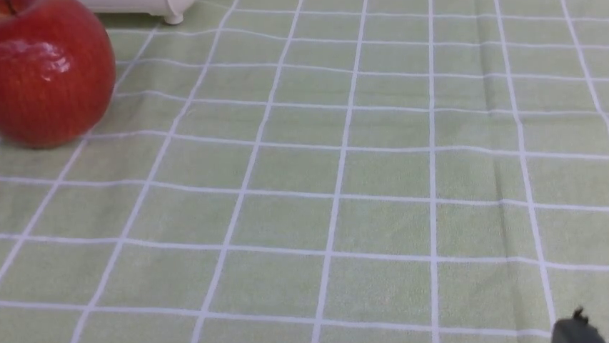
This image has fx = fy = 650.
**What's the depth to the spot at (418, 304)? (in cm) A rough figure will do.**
roughly 27 cm

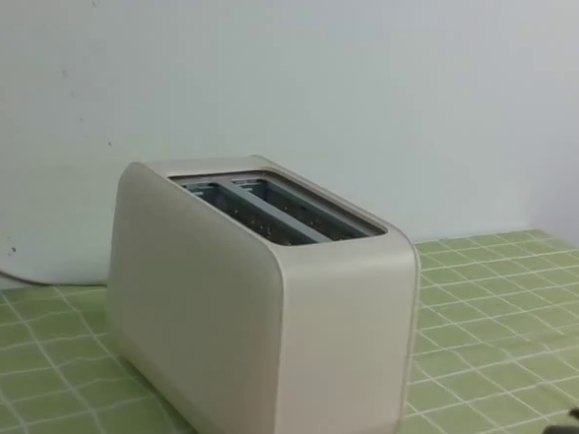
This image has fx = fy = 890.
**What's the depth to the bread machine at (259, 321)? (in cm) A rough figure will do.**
roughly 52 cm

